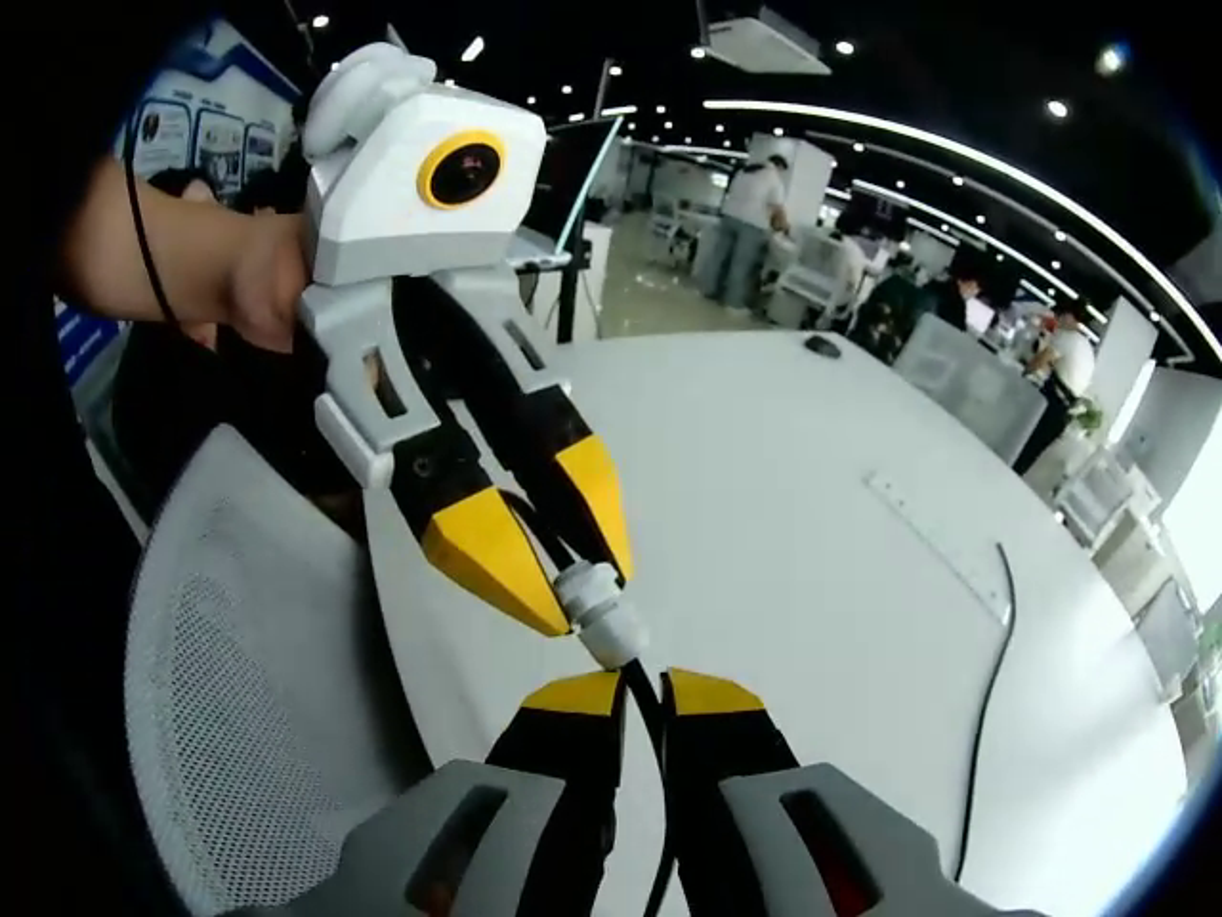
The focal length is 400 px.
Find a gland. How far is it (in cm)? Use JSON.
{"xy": [602, 608], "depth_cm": 11.2}
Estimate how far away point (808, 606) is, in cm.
33.2
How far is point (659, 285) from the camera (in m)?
3.458
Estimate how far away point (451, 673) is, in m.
0.240
